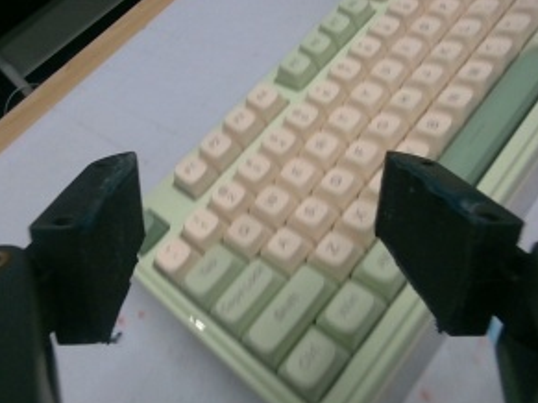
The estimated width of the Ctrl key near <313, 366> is 0.018 m.
